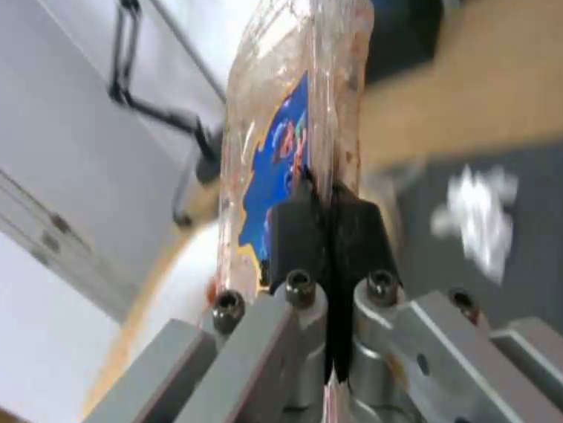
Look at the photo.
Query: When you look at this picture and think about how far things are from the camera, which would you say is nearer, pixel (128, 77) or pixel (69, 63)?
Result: pixel (128, 77)
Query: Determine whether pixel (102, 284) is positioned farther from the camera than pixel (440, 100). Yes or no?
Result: yes
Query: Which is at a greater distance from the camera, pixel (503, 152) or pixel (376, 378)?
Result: pixel (503, 152)
